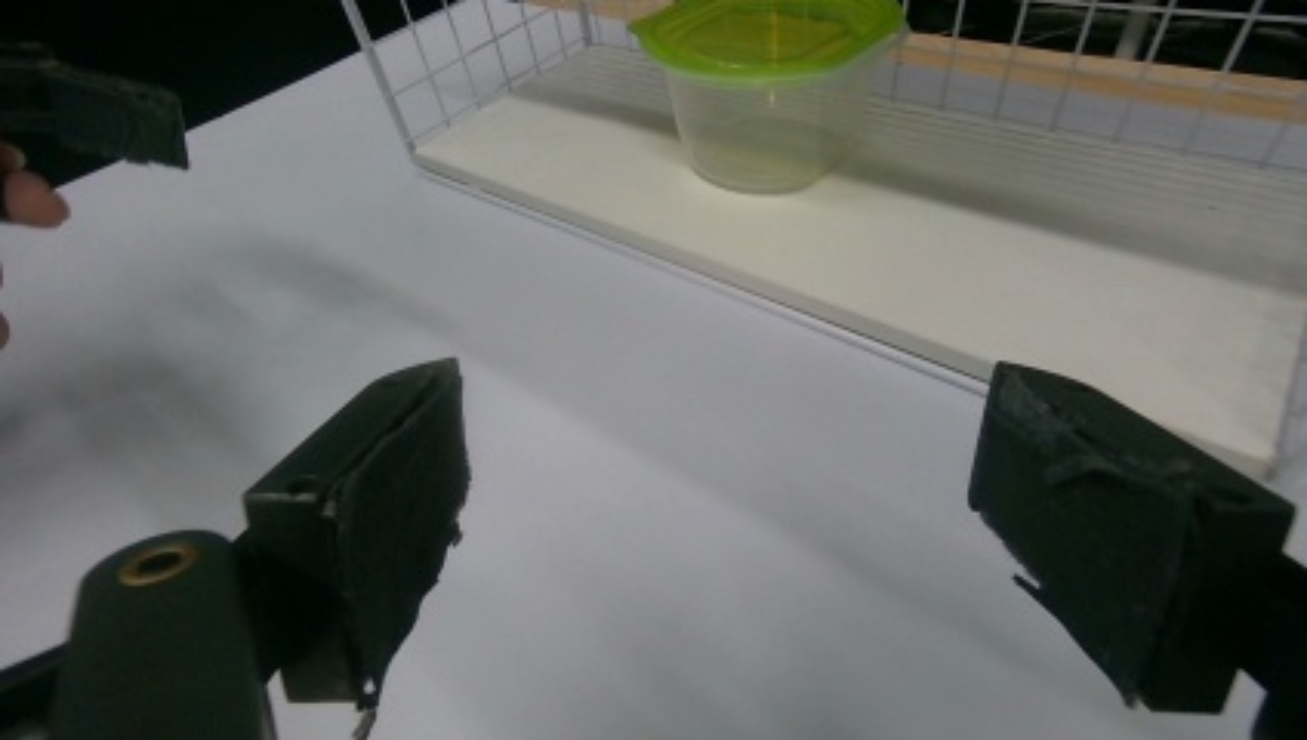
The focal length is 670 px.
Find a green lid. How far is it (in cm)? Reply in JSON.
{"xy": [741, 38], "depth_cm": 27.6}
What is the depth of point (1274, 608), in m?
0.062
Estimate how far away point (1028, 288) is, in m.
0.236
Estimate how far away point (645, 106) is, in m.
0.374
